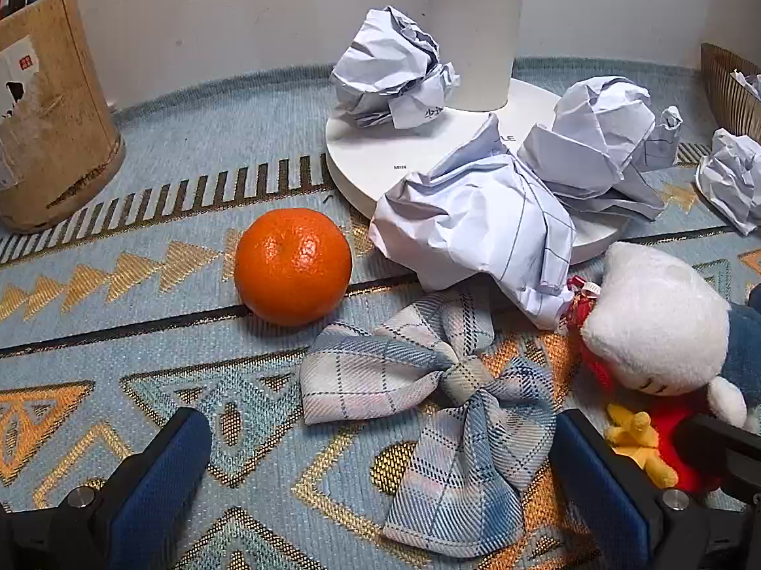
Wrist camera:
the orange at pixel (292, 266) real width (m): 0.049
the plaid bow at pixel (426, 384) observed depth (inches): 5.8
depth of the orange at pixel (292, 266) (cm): 15.2
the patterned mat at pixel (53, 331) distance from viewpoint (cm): 17.4
